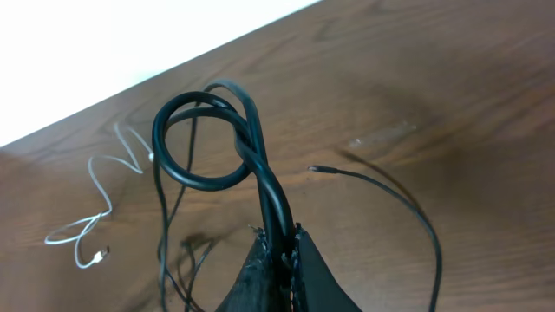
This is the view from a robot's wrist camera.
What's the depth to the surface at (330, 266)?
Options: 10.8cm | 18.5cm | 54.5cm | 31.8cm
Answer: 31.8cm
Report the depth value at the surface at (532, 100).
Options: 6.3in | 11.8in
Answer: 11.8in
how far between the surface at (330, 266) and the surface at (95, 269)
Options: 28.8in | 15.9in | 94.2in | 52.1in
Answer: 15.9in
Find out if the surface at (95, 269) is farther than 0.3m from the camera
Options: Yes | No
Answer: Yes
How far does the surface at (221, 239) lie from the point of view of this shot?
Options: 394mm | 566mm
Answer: 394mm
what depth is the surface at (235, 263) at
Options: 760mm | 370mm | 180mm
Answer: 370mm
